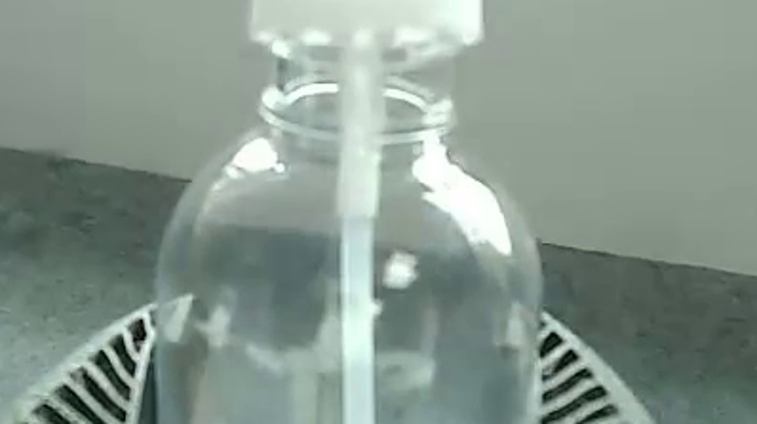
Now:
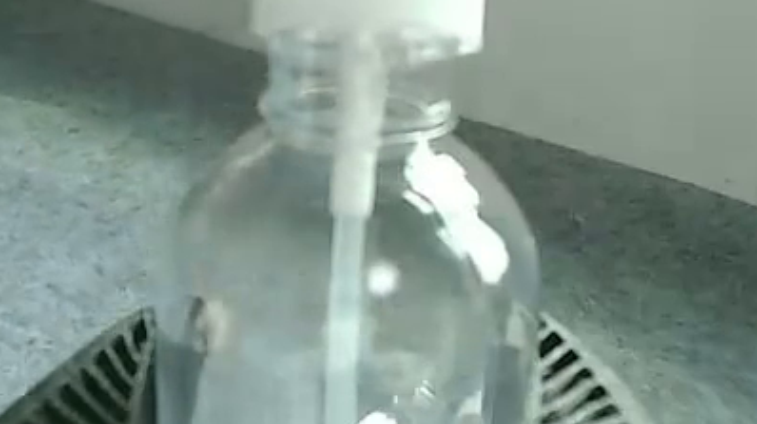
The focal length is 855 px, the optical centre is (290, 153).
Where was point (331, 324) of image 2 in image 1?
moved
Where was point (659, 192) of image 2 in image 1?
hidden
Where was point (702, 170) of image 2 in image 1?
hidden
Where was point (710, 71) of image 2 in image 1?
hidden
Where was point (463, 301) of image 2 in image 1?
moved
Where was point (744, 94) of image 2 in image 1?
hidden
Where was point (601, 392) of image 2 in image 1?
on the gripper
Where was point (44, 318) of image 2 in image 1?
out of view
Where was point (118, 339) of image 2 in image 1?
on the gripper
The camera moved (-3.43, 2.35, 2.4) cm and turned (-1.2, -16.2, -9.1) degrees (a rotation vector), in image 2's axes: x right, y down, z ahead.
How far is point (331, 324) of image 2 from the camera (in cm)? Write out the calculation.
Same point in image 1: it moved, so can't triangulate
Estimated depth ≈ 9.0 cm
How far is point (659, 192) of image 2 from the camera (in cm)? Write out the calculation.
Same point in image 1: hidden, so can't triangulate
Estimated depth ≈ 45.2 cm
